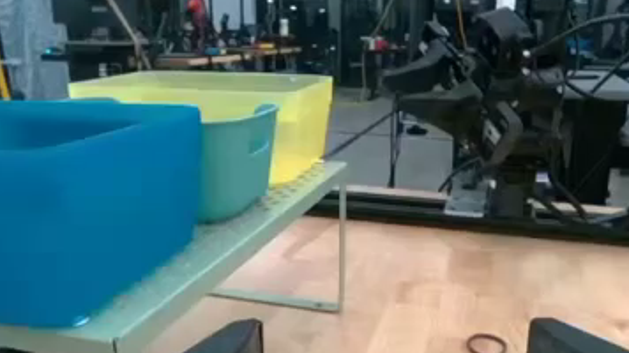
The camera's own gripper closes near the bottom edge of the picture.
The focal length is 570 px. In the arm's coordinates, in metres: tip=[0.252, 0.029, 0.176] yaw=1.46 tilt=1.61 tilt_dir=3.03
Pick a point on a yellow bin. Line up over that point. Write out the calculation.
Yellow bin: at (227, 96)
Where the gripper would land: below the image
Offset right in the image ≈ -0.091 m
Offset up in the image ≈ 0.308 m
Image right, in the arm's axes = (cos(yaw), sin(yaw)) = (cos(1.46), sin(1.46)) = (0.111, 0.994)
Image up, in the arm's axes = (-sin(yaw), cos(yaw)) = (-0.994, 0.111)
Move = offset right * image right + offset up * image up = -0.091 * (0.111, 0.994) + 0.308 * (-0.994, 0.111) = (-0.316, -0.056) m
New position = tip + move = (0.252, 0.029) + (-0.316, -0.056) = (-0.064, -0.027) m
Distance to move = sqrt((-0.316)^2 + (-0.056)^2) = 0.321 m
Lined up already (within 0.02 m)? 0.321 >= 0.02, so no
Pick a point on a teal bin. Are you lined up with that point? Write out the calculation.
Teal bin: at (239, 136)
Where the gripper would land: below the image
Offset right in the image ≈ -0.068 m
Offset up in the image ≈ 0.226 m
Image right, in the arm's axes = (cos(yaw), sin(yaw)) = (cos(1.46), sin(1.46)) = (0.111, 0.994)
Image up, in the arm's axes = (-sin(yaw), cos(yaw)) = (-0.994, 0.111)
Move = offset right * image right + offset up * image up = -0.068 * (0.111, 0.994) + 0.226 * (-0.994, 0.111) = (-0.232, -0.043) m
New position = tip + move = (0.252, 0.029) + (-0.232, -0.043) = (0.020, -0.014) m
Distance to move = sqrt((-0.232)^2 + (-0.043)^2) = 0.236 m
Lined up (within 0.02 m)? 0.236 >= 0.02, so no
